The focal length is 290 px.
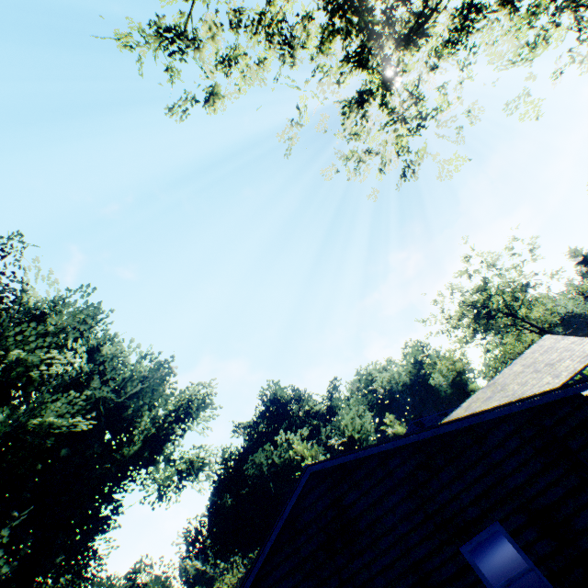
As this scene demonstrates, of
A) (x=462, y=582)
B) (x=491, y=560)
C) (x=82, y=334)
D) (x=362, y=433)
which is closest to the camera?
(x=462, y=582)

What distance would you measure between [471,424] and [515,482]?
4.50 feet

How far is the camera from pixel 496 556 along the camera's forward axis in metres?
13.7

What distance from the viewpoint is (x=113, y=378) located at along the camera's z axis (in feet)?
92.0

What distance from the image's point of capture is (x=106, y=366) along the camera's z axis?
26.7 metres

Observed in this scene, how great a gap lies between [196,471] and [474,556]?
25268mm

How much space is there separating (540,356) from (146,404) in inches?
1209

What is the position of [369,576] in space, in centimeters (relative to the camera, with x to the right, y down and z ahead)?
(181, 674, 702)

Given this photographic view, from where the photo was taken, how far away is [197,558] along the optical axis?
115 ft

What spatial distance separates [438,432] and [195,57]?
13.6 m

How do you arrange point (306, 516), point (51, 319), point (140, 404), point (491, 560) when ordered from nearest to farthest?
point (306, 516) < point (491, 560) < point (51, 319) < point (140, 404)

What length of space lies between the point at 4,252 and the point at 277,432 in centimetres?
4203

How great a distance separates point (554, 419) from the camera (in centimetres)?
591

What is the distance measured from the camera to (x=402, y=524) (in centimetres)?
703

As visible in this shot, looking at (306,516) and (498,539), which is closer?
(306,516)

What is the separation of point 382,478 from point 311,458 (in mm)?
31134

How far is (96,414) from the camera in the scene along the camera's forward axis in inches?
1021

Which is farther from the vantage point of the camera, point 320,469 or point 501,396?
point 501,396

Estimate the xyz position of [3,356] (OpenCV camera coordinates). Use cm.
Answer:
(-1953, 423, 1975)

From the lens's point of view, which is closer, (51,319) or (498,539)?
(498,539)

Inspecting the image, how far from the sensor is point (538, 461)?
6180 mm

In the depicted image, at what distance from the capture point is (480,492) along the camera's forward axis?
256 inches

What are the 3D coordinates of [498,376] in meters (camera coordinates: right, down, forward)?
(13.19, 5.31, 18.97)
